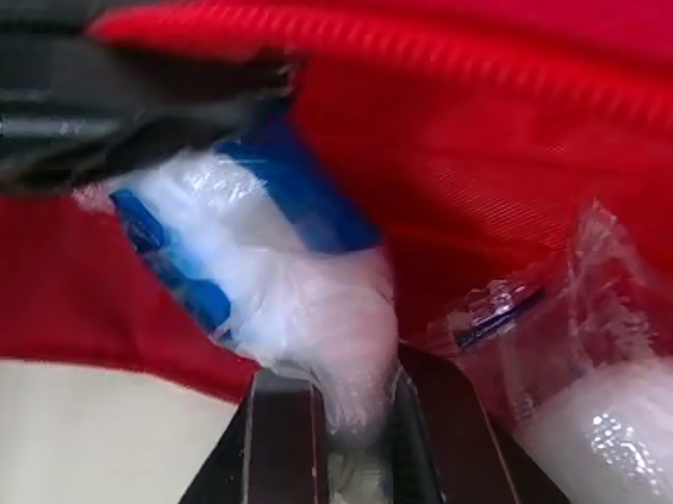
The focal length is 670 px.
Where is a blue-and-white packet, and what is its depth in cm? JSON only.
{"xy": [268, 274], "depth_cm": 8.0}
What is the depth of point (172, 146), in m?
0.077
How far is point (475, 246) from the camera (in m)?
0.107
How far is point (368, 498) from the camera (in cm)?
8.3
